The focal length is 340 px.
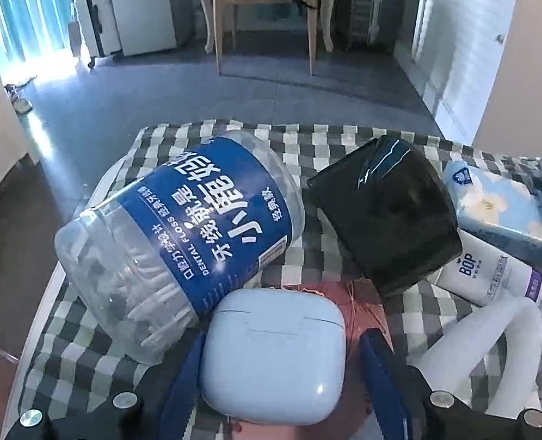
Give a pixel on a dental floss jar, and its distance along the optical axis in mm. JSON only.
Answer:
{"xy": [186, 237], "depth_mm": 108}

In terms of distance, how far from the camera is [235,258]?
0.118 meters

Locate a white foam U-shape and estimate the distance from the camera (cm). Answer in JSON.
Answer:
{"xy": [512, 346], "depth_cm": 10.7}

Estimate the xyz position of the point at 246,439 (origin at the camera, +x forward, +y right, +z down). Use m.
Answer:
(0.101, -0.009, 0.077)

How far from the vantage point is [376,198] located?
14.1 centimetres

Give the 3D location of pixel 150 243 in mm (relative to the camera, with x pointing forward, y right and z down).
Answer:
(103, -39, 7)

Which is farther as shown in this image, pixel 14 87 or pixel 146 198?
pixel 14 87

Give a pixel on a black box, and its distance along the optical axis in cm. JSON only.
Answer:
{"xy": [387, 216], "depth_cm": 13.7}

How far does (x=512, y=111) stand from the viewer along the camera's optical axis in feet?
2.601

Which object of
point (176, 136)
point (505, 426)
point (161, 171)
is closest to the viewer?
point (505, 426)

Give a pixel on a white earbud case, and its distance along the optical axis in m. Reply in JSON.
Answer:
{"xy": [276, 365], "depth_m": 0.100}

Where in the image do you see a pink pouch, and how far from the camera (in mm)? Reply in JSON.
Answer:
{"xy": [349, 401], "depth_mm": 107}

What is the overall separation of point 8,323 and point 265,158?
3.291 feet

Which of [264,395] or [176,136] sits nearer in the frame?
[264,395]

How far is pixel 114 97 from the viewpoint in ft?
5.057

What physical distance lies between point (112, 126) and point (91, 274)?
144.8 cm

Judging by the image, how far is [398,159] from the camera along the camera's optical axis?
138 millimetres

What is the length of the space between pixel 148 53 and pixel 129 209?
230.7cm

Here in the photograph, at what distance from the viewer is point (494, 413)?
90mm

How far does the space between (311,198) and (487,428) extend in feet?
0.470

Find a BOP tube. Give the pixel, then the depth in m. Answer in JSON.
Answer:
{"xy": [512, 286], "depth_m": 0.131}

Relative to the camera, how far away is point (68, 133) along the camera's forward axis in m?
1.352

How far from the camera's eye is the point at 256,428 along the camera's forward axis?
0.338 feet
